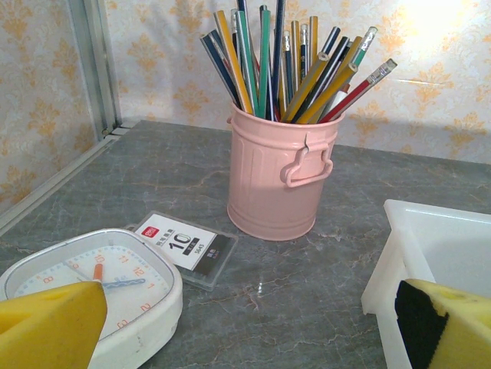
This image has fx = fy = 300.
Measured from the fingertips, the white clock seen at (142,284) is 120 millimetres away.
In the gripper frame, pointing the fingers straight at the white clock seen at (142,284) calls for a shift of 66 millimetres left and 68 millimetres down.
